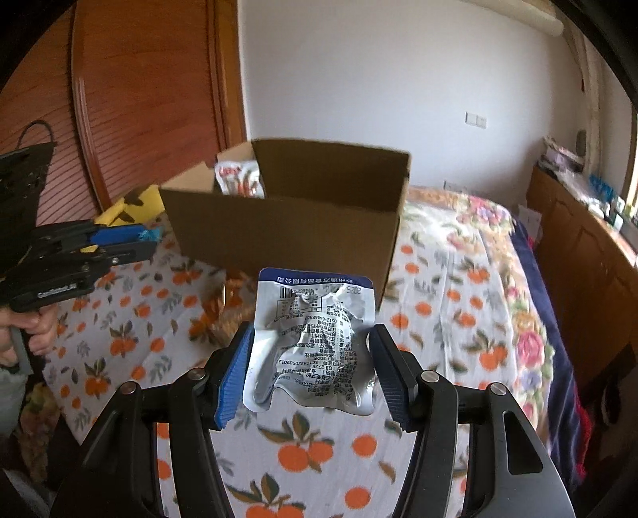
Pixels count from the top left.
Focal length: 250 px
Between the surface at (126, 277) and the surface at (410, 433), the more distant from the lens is the surface at (126, 277).
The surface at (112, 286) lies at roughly 299 millimetres from the camera.
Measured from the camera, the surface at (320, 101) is 1642 millimetres away.
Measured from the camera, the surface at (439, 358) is 212 millimetres away.
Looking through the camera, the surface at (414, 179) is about 1789 millimetres away.
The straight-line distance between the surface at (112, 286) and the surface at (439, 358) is 464 millimetres.
